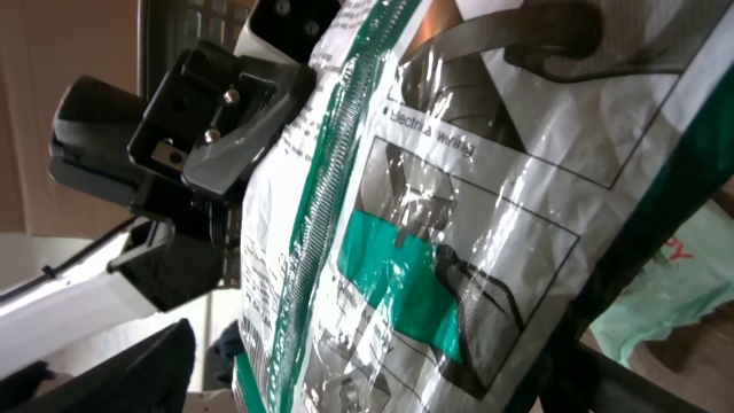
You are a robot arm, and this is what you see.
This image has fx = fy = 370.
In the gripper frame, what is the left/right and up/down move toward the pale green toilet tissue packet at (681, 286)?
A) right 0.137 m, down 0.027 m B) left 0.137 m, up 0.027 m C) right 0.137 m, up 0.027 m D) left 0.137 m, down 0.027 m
A
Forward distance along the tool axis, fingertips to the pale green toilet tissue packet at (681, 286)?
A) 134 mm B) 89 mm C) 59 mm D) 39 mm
C
